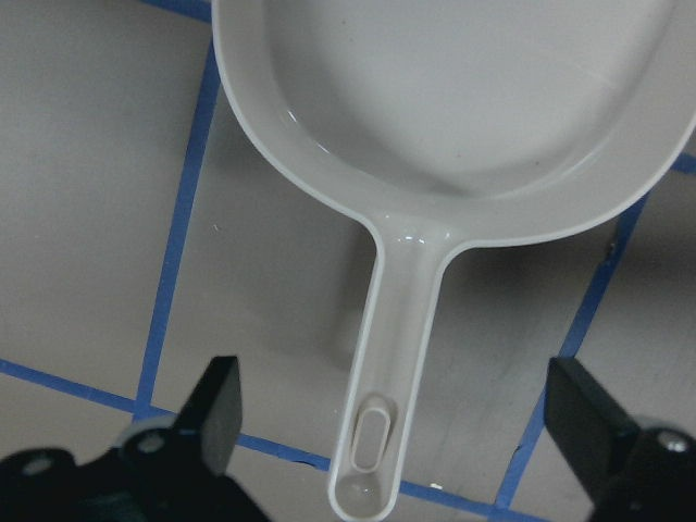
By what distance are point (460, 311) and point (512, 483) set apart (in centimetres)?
11.4

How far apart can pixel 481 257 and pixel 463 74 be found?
0.328 feet

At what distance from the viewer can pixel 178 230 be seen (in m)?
0.296

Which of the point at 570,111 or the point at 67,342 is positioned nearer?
the point at 570,111

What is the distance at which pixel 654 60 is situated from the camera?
0.237 meters

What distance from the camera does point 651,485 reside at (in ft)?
0.300

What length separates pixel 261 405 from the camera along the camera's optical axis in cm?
31.0

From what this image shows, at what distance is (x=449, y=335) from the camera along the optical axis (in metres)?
0.297

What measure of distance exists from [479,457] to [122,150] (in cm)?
28.0

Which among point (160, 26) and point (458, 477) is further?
point (458, 477)

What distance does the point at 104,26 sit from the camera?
0.922ft

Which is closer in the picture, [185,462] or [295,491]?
[185,462]

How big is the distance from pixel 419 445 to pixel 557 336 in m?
0.106

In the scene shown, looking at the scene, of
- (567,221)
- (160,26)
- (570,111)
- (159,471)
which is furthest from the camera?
(160,26)

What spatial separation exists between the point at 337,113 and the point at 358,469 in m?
0.175

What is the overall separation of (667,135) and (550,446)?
7.42 inches

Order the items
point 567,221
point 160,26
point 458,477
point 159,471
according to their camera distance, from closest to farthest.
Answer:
point 159,471, point 567,221, point 160,26, point 458,477

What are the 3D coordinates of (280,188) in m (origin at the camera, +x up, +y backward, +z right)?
(0.041, -0.289, -0.042)

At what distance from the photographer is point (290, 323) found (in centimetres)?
30.1

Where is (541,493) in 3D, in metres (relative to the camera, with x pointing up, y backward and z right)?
(-0.144, -0.309, 0.116)

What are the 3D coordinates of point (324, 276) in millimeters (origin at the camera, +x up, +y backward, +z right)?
(-10, -296, -17)

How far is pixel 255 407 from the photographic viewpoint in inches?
12.22

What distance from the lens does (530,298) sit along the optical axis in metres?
0.291
